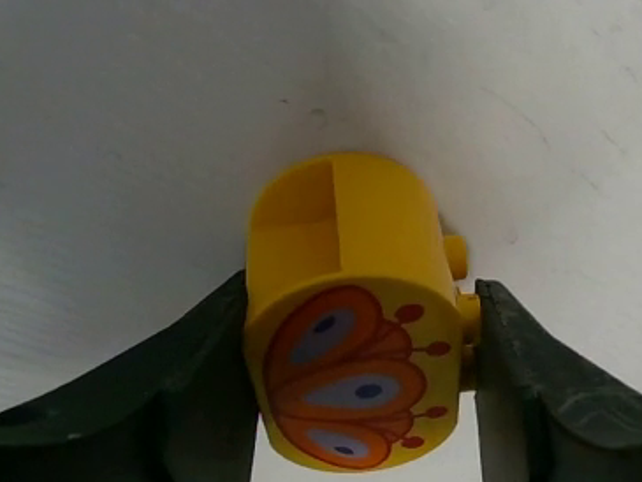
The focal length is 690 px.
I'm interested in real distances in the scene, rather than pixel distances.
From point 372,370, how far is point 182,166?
0.050 m

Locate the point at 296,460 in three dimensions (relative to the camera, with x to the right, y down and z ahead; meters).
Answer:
(-0.005, 0.043, 0.139)

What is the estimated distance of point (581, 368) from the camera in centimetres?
9.0

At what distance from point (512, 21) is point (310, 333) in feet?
0.205

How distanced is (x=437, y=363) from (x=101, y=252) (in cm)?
7.0

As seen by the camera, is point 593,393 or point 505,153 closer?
point 593,393

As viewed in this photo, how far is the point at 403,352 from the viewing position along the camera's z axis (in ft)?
0.396

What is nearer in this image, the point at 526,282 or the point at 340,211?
the point at 340,211

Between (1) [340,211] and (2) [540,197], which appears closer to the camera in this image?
(1) [340,211]

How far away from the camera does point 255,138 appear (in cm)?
12.6

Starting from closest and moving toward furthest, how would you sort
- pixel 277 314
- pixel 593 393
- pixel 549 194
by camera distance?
pixel 593 393 < pixel 277 314 < pixel 549 194

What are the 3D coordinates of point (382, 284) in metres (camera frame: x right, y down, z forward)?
(0.010, 0.007, 0.110)

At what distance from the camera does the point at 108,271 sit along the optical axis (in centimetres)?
14.6

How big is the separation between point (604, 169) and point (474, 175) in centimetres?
2.8

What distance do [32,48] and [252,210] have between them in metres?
0.047

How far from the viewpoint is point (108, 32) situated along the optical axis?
110 millimetres

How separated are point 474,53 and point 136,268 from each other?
3.15 inches

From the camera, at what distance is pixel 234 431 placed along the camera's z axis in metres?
0.114

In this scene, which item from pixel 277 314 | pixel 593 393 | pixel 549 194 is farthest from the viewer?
pixel 549 194

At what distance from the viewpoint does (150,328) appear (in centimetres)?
16.0

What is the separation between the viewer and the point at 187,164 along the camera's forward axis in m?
0.129

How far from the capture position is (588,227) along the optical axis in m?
0.149

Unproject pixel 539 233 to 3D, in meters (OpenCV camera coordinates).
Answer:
(0.048, -0.002, 0.149)
